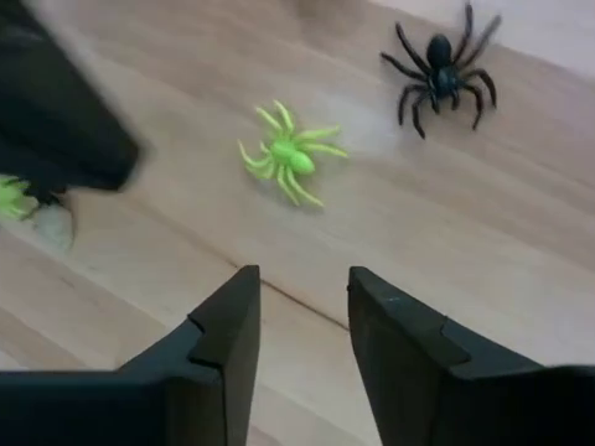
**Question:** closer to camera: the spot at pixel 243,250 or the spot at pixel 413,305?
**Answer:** the spot at pixel 413,305

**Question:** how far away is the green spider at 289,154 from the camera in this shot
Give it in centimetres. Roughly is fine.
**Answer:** 13 centimetres

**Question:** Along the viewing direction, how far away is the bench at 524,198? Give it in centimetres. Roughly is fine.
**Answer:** 11 centimetres

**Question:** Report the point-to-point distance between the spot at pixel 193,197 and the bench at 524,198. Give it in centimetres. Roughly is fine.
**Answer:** 10 centimetres

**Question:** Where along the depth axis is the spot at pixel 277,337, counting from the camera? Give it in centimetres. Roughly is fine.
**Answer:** 15 centimetres

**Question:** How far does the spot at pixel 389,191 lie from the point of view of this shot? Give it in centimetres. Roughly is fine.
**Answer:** 12 centimetres

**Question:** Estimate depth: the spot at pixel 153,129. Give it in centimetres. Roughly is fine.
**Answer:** 14 centimetres

